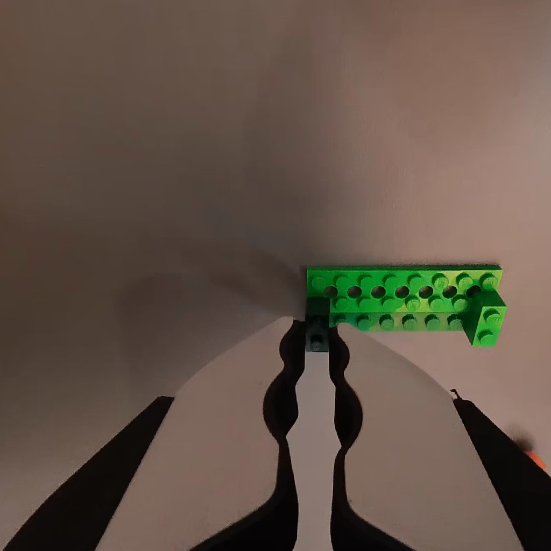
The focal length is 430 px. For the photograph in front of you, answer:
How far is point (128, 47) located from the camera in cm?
12.6

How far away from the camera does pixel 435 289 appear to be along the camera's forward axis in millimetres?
142

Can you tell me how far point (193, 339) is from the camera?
16.4cm

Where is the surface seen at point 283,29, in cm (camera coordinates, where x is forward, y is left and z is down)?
(12.1, -0.3, -5.8)

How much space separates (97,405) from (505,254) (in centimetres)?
16.8

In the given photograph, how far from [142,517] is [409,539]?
4.2cm

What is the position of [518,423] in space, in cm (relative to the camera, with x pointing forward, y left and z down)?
(16.9, -10.6, 6.4)

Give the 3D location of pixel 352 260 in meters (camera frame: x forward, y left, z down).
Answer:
(0.145, -0.026, -0.003)

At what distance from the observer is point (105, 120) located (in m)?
0.13

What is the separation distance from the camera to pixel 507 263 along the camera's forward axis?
14.0cm

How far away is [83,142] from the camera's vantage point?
0.14 metres

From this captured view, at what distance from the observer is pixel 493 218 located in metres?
0.14

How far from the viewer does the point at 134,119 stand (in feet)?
0.44

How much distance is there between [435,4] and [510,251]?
0.234 ft

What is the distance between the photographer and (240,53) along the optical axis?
12.4cm
